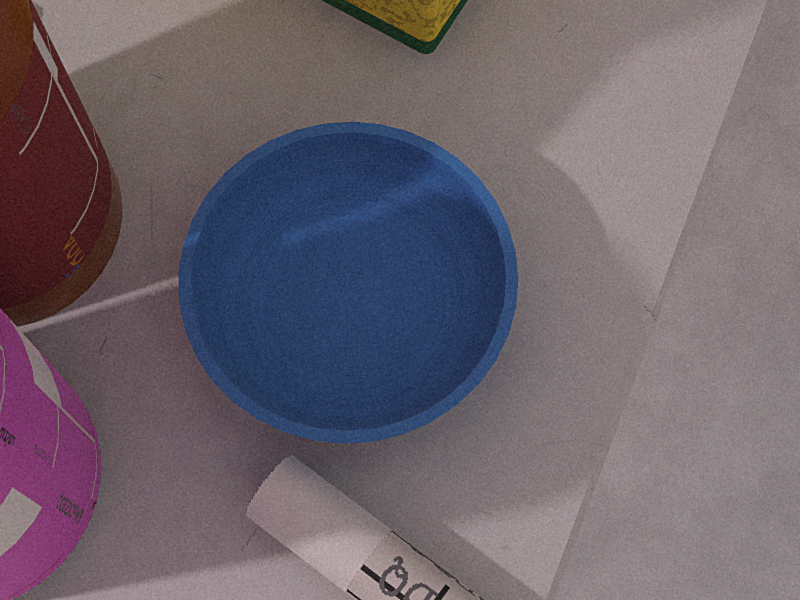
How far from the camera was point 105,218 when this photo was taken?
13.45 inches

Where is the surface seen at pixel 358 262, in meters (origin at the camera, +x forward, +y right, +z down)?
(0.351, -0.011, -0.010)

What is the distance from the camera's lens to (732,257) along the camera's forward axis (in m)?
1.335

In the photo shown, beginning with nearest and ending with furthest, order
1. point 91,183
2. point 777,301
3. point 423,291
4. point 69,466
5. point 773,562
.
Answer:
point 69,466
point 91,183
point 423,291
point 773,562
point 777,301

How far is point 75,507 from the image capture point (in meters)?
0.314

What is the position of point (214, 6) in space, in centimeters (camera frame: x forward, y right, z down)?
(37.9, -5.2, -8.3)

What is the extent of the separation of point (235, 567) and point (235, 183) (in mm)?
95

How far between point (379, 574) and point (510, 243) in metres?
0.086

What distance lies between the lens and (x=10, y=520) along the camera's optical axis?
0.277 meters

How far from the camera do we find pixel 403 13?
35.9 centimetres

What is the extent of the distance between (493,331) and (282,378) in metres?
0.055

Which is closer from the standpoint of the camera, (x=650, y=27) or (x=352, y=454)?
(x=352, y=454)

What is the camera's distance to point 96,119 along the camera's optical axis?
368 mm

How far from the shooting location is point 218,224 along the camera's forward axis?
340mm

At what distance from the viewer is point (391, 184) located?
351mm

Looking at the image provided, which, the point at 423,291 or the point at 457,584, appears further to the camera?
the point at 423,291

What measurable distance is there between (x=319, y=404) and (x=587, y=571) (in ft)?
3.117
